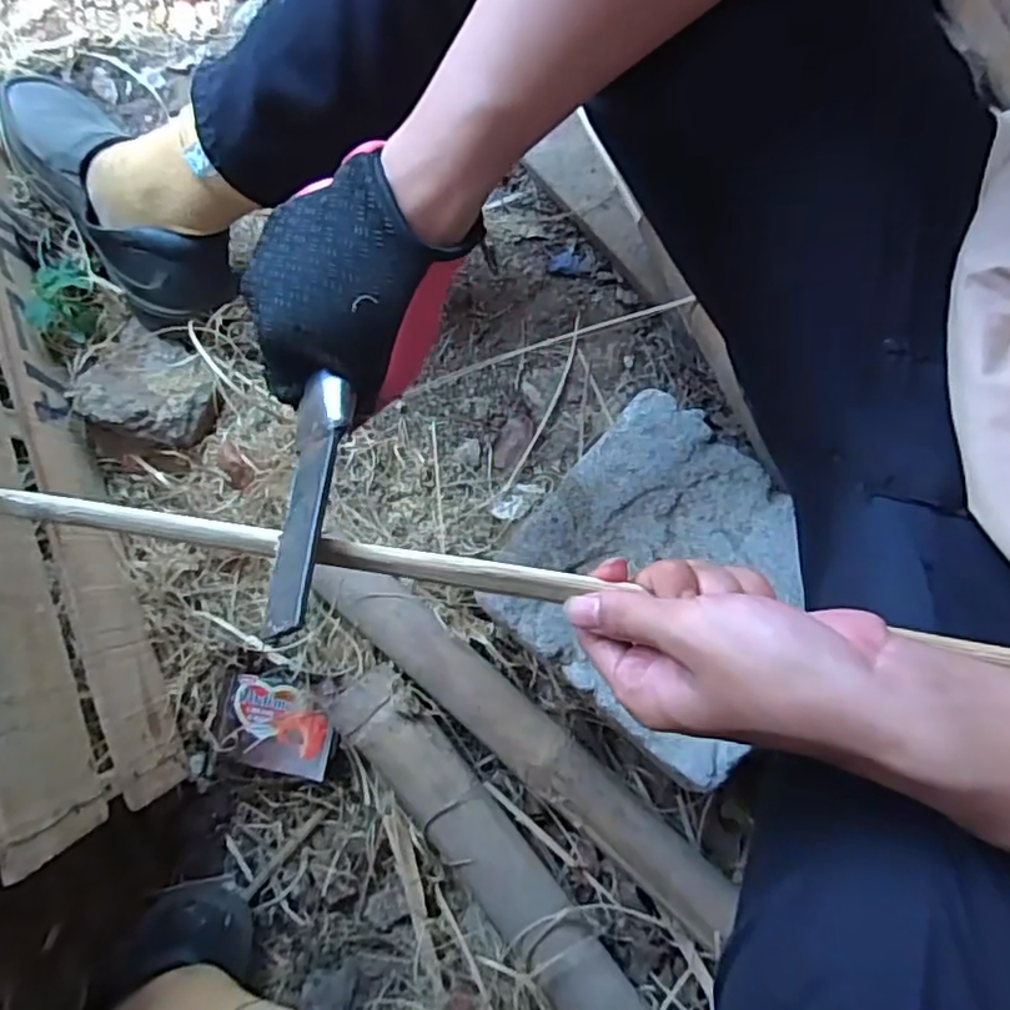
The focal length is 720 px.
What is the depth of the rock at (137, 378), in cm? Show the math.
Edges: (87, 366), (213, 432)
Physical size ≈ 11.1 cm
Size in the image = √((213 − 87)² + (432 − 366)²) = 142 px
Distance from the camera = focal length × physical size / size in the image = 720 × 11.1 / 142 = 56.3 cm
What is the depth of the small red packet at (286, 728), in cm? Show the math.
Edges: (227, 709), (333, 737)
Physical size ≈ 8.3 cm
Size in the image = √((333 − 227)² + (737 − 709)²) = 110 px
Distance from the camera = focal length × physical size / size in the image = 720 × 8.3 / 110 = 54.3 cm
